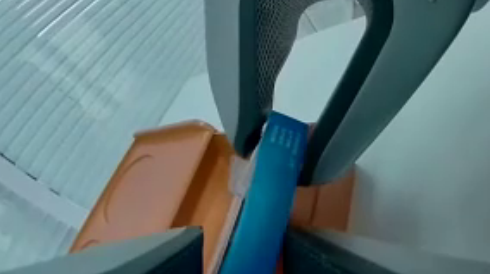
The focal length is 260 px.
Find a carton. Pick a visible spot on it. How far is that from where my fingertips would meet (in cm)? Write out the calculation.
Where the fingertips would meet: pixel (254, 223), depth ≈ 11.0 cm
Carton: pixel (251, 228), depth ≈ 7.4 cm
Forward = object depth − fingertip depth = 7.4 − 11.0 = -3.6 cm
Right of the fingertips ≈ -0.4 cm
Down from the fingertips ≈ -1.6 cm
Straight-line distance = √(forward² + right² + down²) = √((-3.6)² + (-0.4)² + (-1.6)²) = 4.0 cm
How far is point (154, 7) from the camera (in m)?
0.569
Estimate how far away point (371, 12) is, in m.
0.110
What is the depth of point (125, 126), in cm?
48.0
